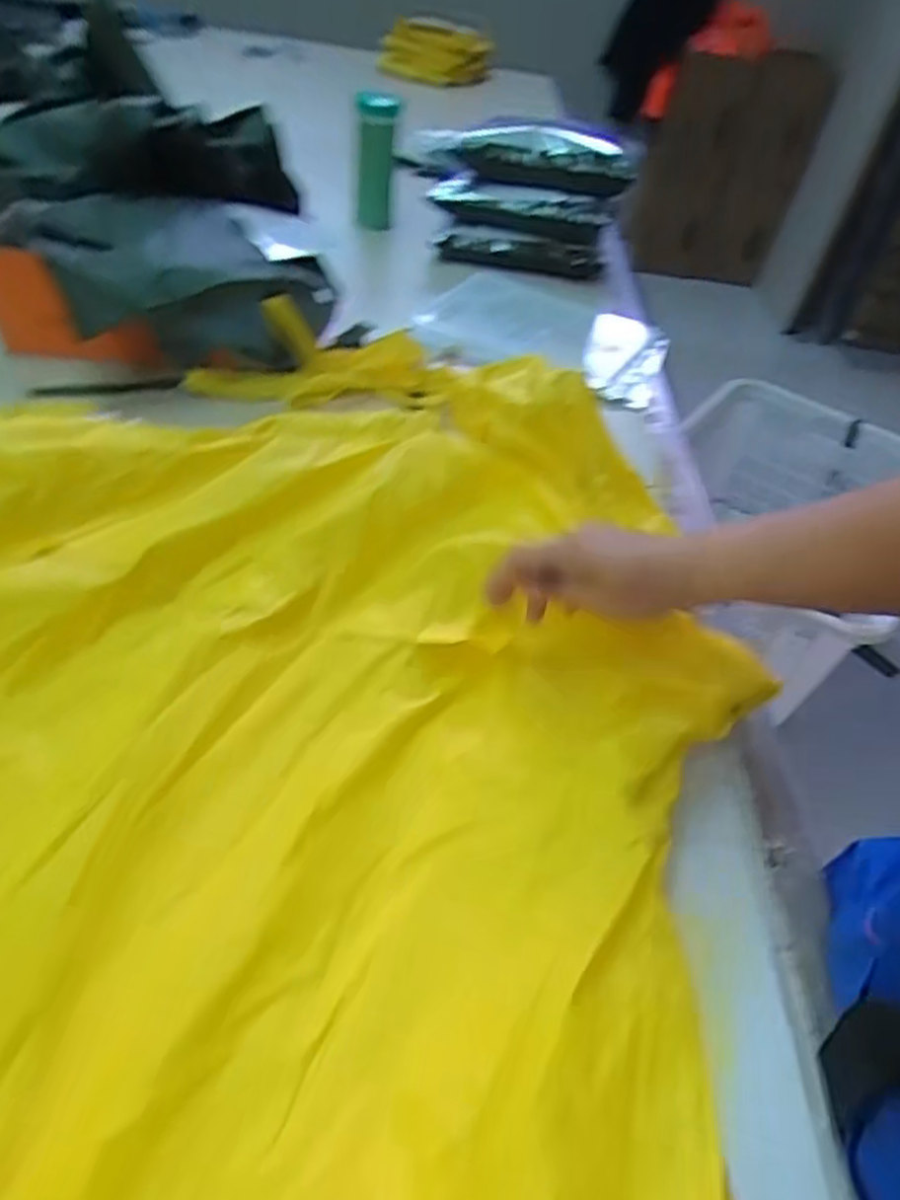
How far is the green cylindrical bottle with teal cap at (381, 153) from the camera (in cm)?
114.2
